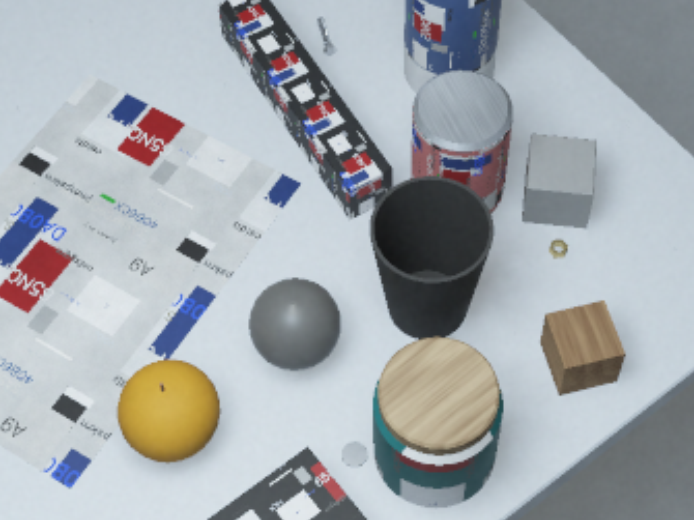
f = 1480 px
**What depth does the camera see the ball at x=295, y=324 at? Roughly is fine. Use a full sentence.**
The camera's distance to the ball at x=295, y=324 comes out to 1.04 metres.

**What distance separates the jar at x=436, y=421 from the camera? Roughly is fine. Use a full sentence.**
The distance between the lens and the jar at x=436, y=421 is 0.96 metres.

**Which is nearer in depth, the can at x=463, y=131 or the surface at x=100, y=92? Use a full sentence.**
The nearer to the camera, of the can at x=463, y=131 and the surface at x=100, y=92, is the can at x=463, y=131.

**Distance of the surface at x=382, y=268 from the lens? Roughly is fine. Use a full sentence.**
Seen from the camera, the surface at x=382, y=268 lies at a depth of 1.03 metres.

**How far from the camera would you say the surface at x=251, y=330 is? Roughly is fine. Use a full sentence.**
Seen from the camera, the surface at x=251, y=330 lies at a depth of 1.06 metres.

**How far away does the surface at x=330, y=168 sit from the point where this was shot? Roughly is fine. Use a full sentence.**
Relative to the camera, the surface at x=330, y=168 sits at a depth of 1.14 metres.

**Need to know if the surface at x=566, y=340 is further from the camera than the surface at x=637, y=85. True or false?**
False

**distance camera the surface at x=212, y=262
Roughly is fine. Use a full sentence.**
The camera sees the surface at x=212, y=262 at a depth of 1.14 metres.

